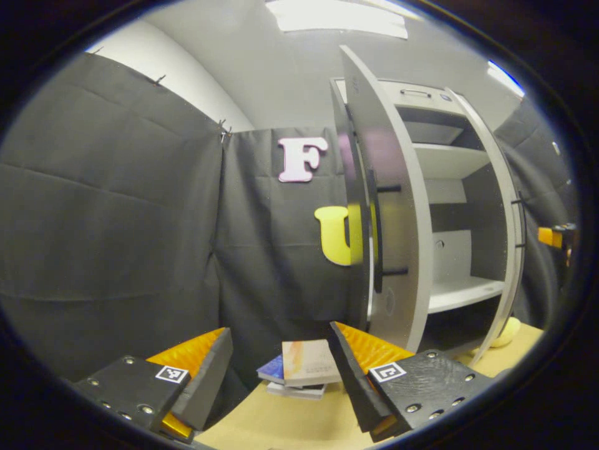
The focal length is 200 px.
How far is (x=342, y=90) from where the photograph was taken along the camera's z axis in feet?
1.539

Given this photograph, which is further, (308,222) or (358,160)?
(308,222)

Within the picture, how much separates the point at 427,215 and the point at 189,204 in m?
0.846

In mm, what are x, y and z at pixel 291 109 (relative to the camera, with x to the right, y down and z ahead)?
(-50, -1676, 2153)

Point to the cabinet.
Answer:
(455, 293)

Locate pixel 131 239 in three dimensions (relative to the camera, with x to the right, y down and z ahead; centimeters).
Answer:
(-53.1, 5.0, 47.1)

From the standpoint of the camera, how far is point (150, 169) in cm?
56.1

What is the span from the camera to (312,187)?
3.069ft

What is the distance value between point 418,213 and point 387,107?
162 mm

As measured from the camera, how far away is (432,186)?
0.605 metres

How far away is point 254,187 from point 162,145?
1.632 ft

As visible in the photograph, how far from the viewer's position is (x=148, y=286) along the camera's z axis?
19.58 inches

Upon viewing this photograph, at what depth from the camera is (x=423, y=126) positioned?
496 mm

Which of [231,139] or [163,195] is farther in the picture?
[231,139]

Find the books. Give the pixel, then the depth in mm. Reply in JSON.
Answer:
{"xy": [302, 369], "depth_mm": 486}

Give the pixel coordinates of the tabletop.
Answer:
(274, 425)

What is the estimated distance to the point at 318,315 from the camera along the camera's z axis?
84.1cm

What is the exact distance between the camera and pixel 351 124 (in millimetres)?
429

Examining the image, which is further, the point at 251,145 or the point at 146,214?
the point at 251,145

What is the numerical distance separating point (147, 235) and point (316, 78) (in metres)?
2.237
